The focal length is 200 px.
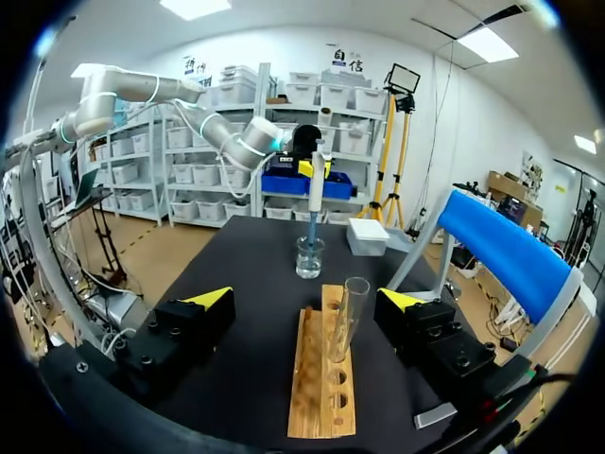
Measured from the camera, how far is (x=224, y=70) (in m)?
1.417

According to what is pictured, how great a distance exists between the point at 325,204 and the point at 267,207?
68.7cm

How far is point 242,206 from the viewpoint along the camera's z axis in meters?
1.996

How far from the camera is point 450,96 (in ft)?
5.792

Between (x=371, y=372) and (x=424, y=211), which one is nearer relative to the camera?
(x=371, y=372)

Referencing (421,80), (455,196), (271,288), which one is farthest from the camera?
(421,80)

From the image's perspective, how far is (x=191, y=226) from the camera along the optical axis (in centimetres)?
217.4

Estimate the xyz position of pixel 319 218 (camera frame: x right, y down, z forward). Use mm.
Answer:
(122, -31, 1977)

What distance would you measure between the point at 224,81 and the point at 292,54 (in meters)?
0.914

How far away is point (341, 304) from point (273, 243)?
0.461m

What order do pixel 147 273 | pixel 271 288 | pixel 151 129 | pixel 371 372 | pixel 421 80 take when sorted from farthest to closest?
pixel 421 80 > pixel 151 129 > pixel 147 273 > pixel 271 288 > pixel 371 372

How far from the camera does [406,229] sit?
2.518m

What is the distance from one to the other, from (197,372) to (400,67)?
1.954 m

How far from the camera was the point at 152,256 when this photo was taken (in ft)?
5.033

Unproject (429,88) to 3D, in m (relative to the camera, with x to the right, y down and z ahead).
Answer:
(1.573, -1.696, 1.764)

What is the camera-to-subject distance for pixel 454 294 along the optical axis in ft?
4.524

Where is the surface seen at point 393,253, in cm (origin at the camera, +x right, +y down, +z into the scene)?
(27.5, 10.4, 58.3)

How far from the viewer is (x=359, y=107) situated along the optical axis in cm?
155.1

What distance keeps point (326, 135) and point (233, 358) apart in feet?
5.470

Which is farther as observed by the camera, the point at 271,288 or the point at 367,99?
the point at 367,99

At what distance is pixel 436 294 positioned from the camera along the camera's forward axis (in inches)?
14.94

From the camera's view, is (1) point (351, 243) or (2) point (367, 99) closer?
(1) point (351, 243)

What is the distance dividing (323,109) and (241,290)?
4.921 feet
